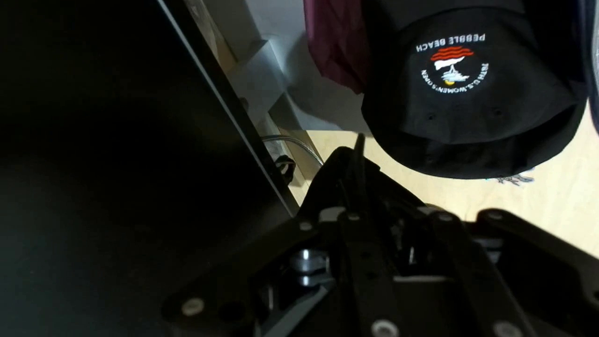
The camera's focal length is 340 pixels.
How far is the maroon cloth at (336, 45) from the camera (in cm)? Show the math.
Physical size: about 6.7 cm
Opposite edges: (308, 49), (367, 42)
Size in the image = sqrt((367 - 308)^2 + (49 - 42)^2) = 59 px
Distance from the camera = focal length * physical size / size in the image = 340 * 6.7 / 59 = 38.6 cm
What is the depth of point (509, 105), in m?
0.283
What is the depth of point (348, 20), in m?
0.360
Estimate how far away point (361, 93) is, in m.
0.438
